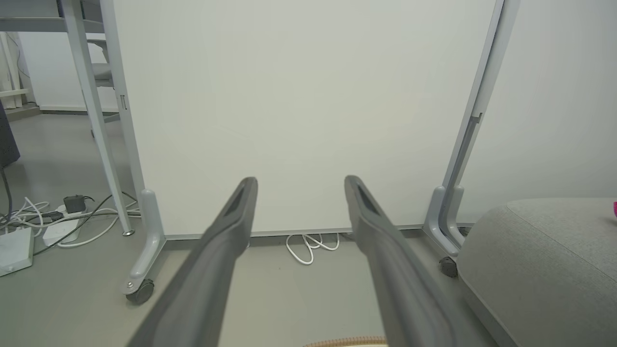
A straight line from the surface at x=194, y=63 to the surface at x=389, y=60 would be 51 cm long.
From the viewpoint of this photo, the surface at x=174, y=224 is 74 cm away.
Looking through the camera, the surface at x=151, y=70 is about 57 cm away.
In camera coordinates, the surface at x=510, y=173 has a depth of 85 cm.
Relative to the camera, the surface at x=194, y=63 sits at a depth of 58 cm.
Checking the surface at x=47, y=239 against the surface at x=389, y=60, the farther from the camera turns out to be the surface at x=47, y=239.
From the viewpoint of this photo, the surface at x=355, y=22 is 59 cm away.
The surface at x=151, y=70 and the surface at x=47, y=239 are 75 cm apart.
